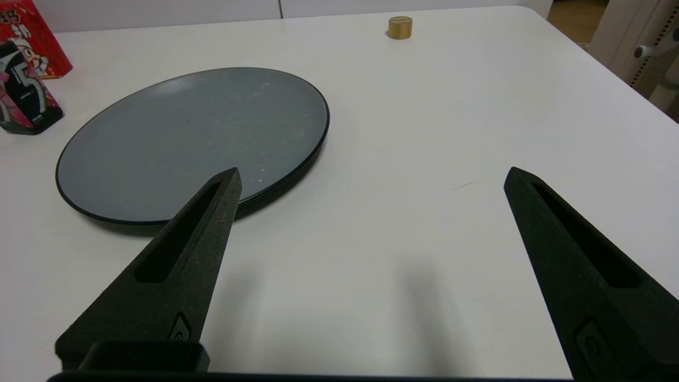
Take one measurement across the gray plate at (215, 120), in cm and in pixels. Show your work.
Actual size ≈ 21.9 cm
Edge pixels: (56, 176), (327, 112)
Size in pixels = √((327 - 56)² + (176 - 112)²) = 278 px
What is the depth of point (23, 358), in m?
0.18
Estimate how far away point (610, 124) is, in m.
0.30
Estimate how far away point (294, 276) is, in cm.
20.8
